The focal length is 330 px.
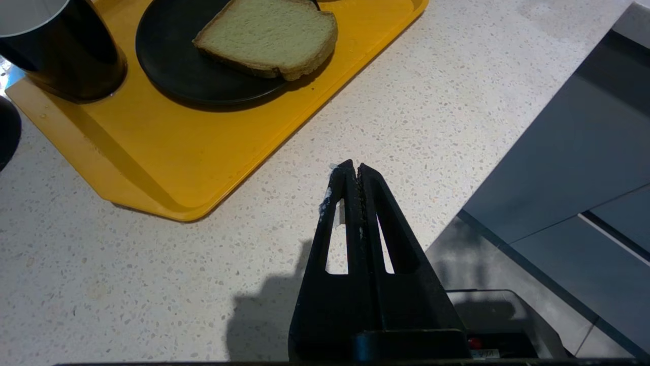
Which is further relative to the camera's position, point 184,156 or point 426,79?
point 426,79

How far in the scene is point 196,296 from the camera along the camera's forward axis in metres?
0.28

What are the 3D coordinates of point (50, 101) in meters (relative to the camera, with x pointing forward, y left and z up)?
(0.327, 0.275, 0.085)

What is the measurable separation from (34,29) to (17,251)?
19.1 cm

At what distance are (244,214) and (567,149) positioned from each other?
63.7 cm

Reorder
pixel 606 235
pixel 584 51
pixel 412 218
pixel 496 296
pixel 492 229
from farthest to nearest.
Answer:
pixel 492 229 → pixel 496 296 → pixel 606 235 → pixel 584 51 → pixel 412 218

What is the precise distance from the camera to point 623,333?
0.94m

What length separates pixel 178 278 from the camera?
28.1 centimetres

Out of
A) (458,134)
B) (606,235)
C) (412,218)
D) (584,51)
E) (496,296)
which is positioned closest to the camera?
(412,218)

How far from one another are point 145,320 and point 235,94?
0.723ft

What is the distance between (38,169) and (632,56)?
72.9 cm

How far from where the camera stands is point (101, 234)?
0.973ft

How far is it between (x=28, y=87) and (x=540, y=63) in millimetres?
549

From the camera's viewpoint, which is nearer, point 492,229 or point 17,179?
point 17,179

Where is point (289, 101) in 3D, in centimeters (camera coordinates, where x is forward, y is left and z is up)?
(34.6, 3.7, 8.9)

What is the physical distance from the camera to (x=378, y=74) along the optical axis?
1.197 ft

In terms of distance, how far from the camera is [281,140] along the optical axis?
316 mm

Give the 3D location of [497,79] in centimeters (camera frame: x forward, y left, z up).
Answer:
(36.1, -19.0, 11.7)

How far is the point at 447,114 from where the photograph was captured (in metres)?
0.34

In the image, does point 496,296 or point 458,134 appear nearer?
point 458,134

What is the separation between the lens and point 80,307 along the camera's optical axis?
272 mm

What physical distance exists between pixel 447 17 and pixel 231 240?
1.179 feet

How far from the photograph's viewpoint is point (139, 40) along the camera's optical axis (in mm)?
355
